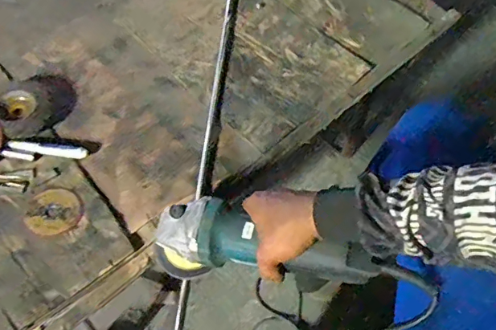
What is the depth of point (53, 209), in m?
0.607
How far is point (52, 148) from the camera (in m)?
0.641
